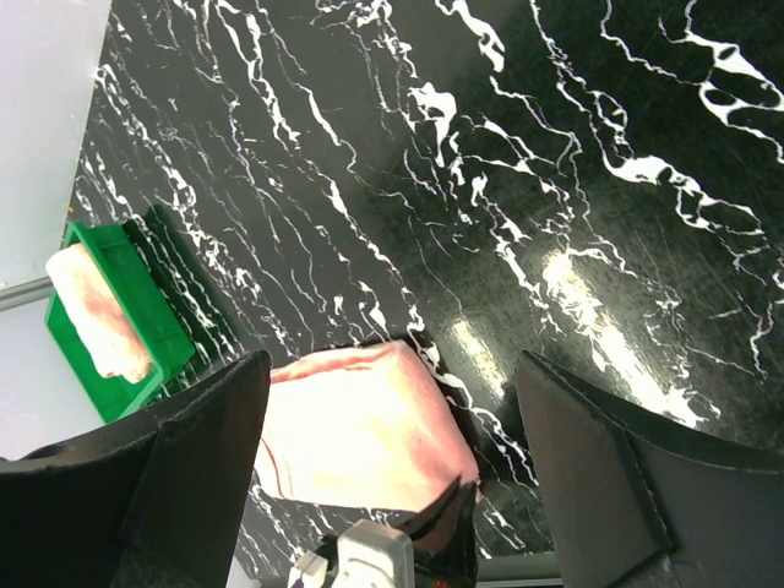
Query: How long is the cloth at pixel <118, 354> in reality in mm?
Result: 205
Query: In the actual world, the cloth at pixel <118, 354> is how far from the towel at pixel <360, 434> in mm?
Result: 377
Query: between the cloth at pixel <118, 354> and the towel at pixel <360, 434> which is further from camera
Result: cloth
